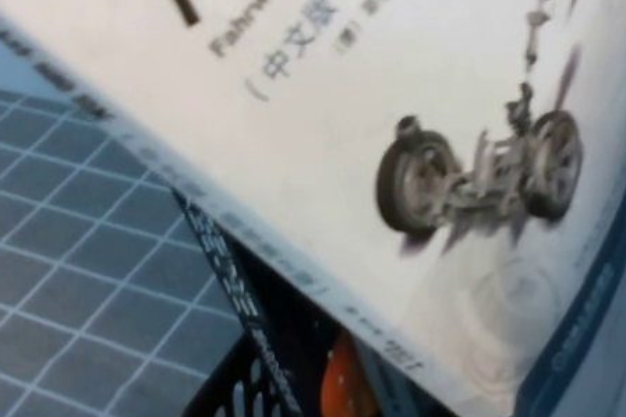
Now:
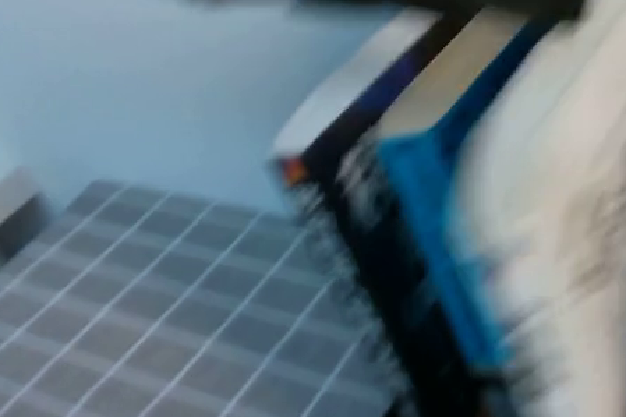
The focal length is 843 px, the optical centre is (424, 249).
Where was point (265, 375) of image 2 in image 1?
[121, 300]
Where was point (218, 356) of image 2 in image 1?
[68, 279]
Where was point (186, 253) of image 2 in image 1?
[35, 166]
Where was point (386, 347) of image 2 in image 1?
[228, 270]
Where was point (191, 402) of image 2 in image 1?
[37, 328]
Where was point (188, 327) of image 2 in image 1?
[36, 247]
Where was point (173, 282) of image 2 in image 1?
[20, 198]
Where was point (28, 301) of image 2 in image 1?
out of view
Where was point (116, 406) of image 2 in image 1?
out of view
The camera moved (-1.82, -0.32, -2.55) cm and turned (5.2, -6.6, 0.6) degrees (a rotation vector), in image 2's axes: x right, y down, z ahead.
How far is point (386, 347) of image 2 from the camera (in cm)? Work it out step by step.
Match in image 1: (228, 270)
Lens distortion: small
Without the rotation = (228, 270) rotated by (-5.2, 6.6, -0.6) degrees = (328, 347)
Parallax in x = 328 − 386 = -58 px
Pixels from centre = 328 − 424 = -96 px
Depth = (focal length × move right − pixels from centre × move ahead) / parallax = (843 × (-1.82) − (-96) × (-2.55)) / (-58) = (-1534.26 − 244.8) / (-58) = -1779.06 / (-58) = 30.7 cm
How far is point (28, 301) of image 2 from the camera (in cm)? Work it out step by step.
Match in image 1: out of view, so can't triangulate
Estimated depth ≈ 62.9 cm
